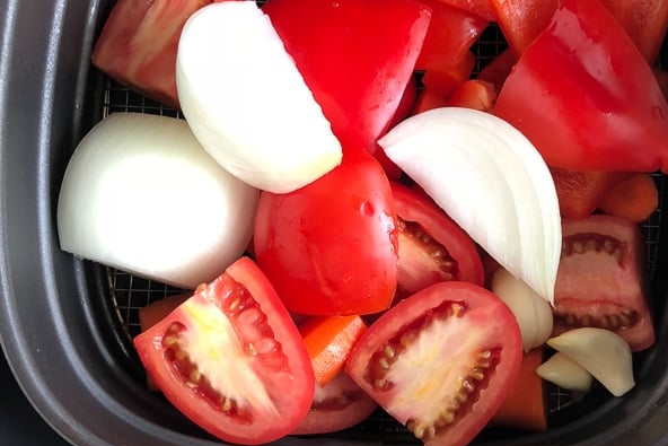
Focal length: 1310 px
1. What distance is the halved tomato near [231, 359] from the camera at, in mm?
422 mm
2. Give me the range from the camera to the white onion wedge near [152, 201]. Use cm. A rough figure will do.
43 cm
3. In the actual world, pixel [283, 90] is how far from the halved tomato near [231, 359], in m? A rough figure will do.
0.09 m
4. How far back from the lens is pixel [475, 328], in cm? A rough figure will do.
42 cm
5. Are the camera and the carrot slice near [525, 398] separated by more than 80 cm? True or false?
False
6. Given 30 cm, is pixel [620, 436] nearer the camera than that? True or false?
False
